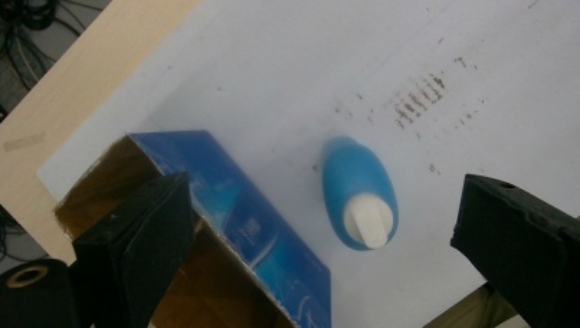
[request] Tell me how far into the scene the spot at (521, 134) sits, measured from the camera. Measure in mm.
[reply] About 371 millimeters.
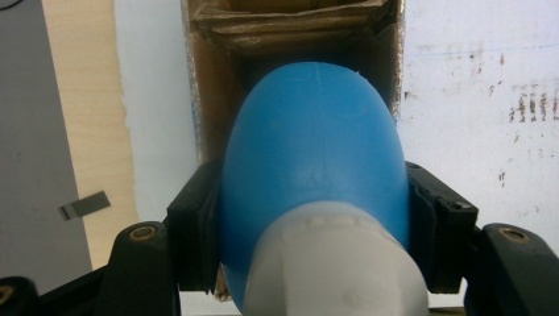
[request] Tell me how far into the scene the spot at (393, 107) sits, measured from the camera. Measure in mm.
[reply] About 142 millimeters.
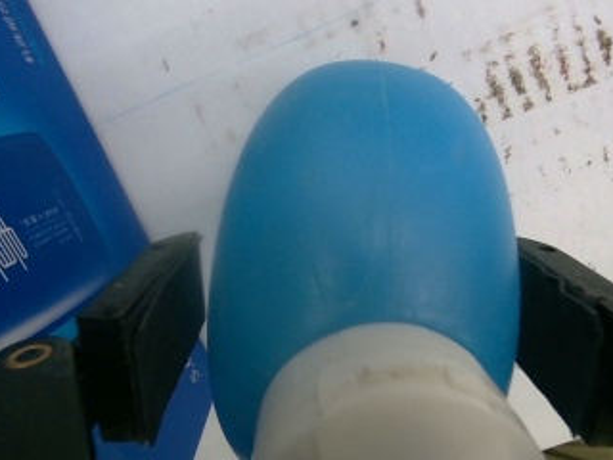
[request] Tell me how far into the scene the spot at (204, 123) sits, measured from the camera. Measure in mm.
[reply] About 212 millimeters.
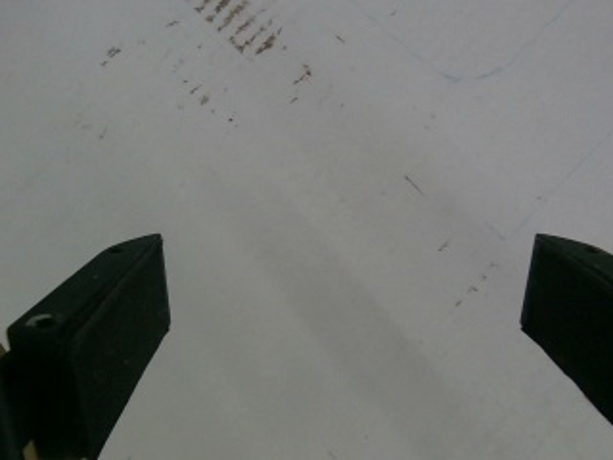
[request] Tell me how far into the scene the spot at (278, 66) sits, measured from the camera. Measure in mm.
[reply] About 266 millimeters.
